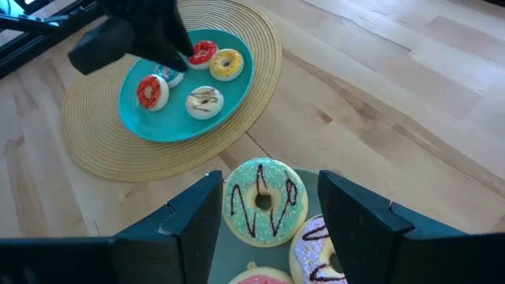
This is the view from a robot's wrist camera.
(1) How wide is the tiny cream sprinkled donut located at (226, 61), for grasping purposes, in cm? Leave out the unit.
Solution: 4.7
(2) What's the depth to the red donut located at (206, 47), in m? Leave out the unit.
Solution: 0.380
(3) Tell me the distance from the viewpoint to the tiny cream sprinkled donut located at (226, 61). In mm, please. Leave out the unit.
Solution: 359
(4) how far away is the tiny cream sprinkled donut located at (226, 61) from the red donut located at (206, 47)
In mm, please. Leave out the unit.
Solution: 48
